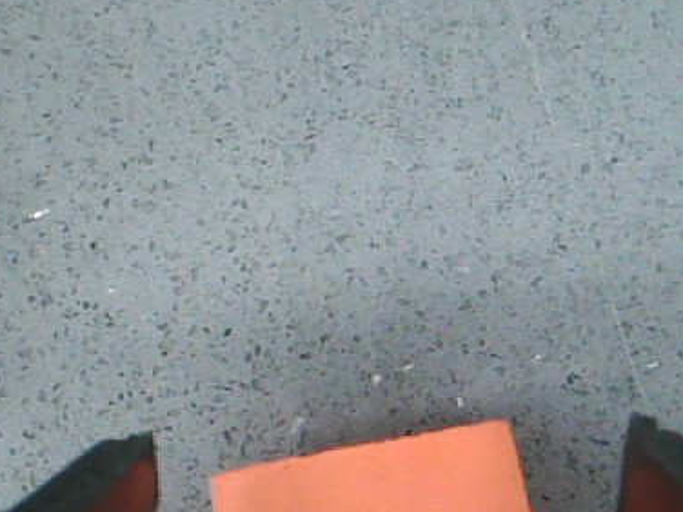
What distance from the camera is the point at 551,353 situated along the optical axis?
0.800 ft

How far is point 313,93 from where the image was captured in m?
0.280

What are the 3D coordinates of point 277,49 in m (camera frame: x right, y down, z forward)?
(-0.020, -0.065, 0.286)

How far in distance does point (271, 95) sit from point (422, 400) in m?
0.107

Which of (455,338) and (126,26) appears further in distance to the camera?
(126,26)

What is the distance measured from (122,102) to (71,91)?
0.051 feet

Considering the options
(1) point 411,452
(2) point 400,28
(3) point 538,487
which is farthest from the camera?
(2) point 400,28

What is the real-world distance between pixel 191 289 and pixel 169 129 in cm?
5.3

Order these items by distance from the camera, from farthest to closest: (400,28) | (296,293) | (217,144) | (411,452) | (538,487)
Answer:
(400,28) → (217,144) → (296,293) → (538,487) → (411,452)

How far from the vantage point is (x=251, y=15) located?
0.292 m

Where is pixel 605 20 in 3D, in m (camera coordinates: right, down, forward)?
(0.088, -0.078, 0.296)

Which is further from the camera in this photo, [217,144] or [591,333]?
[217,144]

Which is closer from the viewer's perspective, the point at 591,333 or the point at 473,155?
the point at 591,333

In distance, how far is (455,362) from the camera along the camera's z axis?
0.242 meters

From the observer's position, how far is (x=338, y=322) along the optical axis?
0.808 ft

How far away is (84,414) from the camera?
23.3cm

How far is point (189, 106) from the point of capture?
0.276 metres

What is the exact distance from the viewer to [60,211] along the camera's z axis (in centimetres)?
25.9

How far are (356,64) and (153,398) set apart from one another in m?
0.122

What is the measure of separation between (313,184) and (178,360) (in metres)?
0.065

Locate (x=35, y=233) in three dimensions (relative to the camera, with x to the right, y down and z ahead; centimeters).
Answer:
(-8.5, -0.6, 25.5)

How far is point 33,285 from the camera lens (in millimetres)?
248

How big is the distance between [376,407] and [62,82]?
138mm
